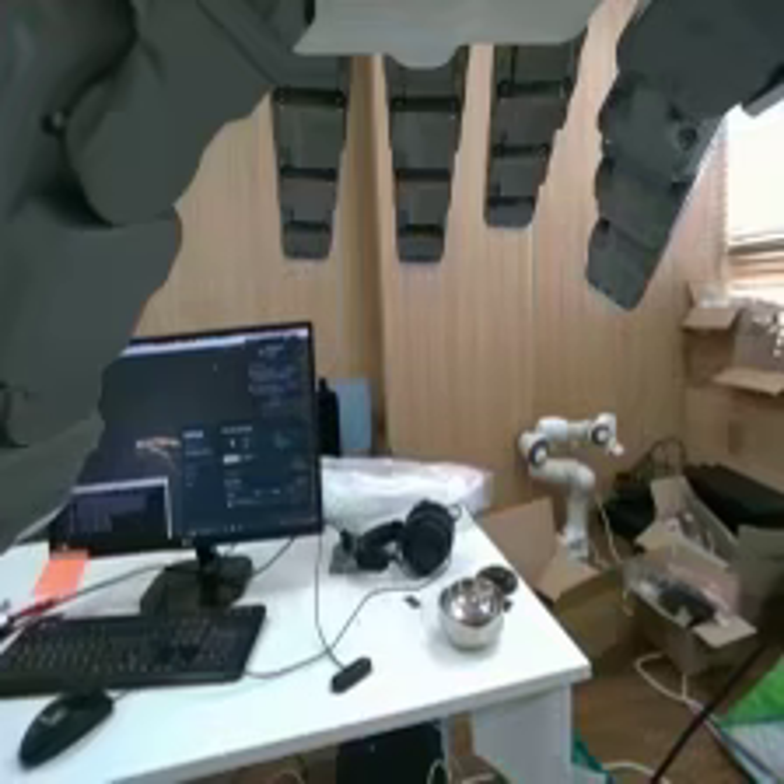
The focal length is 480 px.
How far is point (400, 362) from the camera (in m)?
2.515
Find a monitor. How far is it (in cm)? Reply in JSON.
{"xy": [208, 442], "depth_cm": 95.2}
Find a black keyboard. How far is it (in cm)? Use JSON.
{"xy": [211, 645], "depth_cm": 78.9}
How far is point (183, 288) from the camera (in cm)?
251.2
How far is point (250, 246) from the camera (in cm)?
256.2
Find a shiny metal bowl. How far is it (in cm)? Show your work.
Location: (470, 610)
Endpoints: (439, 614), (502, 614)
Apparent span = 502 - 439 = 63 px
Actual span ≈ 10.1 cm
Depth = focal length · actual span / apparent span = 480 · 10.1 / 63 = 77.0 cm
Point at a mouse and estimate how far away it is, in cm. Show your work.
Location: (64, 722)
Endpoints: (48, 704), (76, 744)
Apparent span = √((76 - 48)² + (744 - 704)²) = 49 px
Actual span ≈ 6.4 cm
Depth = focal length · actual span / apparent span = 480 · 6.4 / 49 = 62.7 cm
